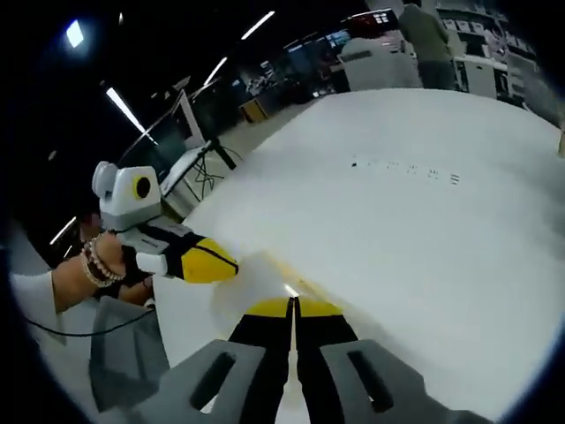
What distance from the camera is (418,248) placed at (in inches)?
7.76

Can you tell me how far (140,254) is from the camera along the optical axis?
12.5 centimetres

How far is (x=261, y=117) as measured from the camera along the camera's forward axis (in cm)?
466.5

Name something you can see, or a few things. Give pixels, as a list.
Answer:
- container [265, 277]
- beaded bracelet [94, 264]

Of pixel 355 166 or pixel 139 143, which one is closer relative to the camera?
pixel 355 166

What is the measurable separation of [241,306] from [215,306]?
0.205ft

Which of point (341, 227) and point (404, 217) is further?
point (341, 227)

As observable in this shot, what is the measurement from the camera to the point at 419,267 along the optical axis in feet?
0.596

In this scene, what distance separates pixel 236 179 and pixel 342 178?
39.5 centimetres

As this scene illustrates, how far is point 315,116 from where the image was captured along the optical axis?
70.8cm

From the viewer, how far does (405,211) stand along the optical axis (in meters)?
0.241

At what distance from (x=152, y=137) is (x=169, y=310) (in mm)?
5352

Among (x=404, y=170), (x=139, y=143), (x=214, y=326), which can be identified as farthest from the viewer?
(x=139, y=143)

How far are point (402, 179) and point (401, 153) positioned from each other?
85 mm

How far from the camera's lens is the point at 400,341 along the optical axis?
0.456ft

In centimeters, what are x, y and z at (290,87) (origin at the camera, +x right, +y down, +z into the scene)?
(0.4, -344.6, 416.6)

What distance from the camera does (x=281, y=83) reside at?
13.644 ft

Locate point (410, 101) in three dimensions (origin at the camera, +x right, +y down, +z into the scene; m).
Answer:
(0.421, -0.400, 0.462)
